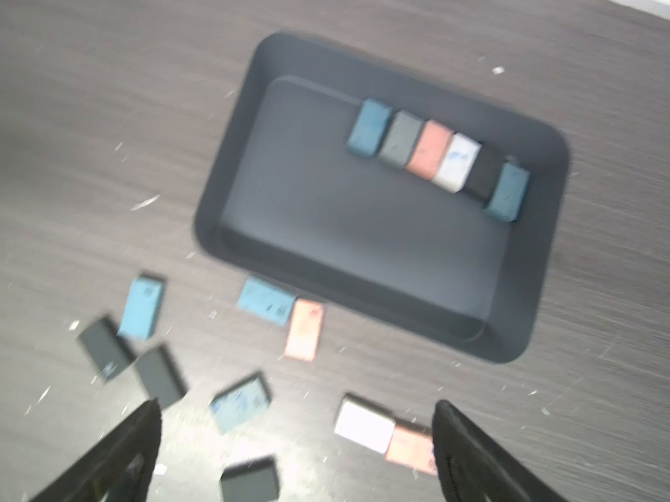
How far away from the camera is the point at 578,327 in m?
0.276

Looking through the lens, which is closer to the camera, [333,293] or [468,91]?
[333,293]

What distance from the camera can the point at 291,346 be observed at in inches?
9.18

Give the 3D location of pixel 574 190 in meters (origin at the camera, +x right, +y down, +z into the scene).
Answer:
(0.222, -0.052, 0.290)

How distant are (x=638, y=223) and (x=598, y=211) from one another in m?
0.037

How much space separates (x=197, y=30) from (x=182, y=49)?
2.3 centimetres

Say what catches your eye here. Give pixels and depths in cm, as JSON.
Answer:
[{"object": "dark grey storage box", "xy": [218, 208], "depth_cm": 24.0}]

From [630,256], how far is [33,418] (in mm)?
546

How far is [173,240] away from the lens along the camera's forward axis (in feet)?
0.788

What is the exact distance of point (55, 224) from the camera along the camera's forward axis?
0.228 metres

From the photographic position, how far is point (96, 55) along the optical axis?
247 millimetres

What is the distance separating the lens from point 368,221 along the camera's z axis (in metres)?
0.260

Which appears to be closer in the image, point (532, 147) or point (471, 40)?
point (532, 147)

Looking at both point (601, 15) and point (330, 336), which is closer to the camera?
point (330, 336)

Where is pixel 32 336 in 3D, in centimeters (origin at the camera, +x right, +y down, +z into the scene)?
(-26.4, 7.0, 21.7)

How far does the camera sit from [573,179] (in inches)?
11.47

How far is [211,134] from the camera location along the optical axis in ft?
0.834

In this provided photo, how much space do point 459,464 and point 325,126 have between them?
0.250 meters
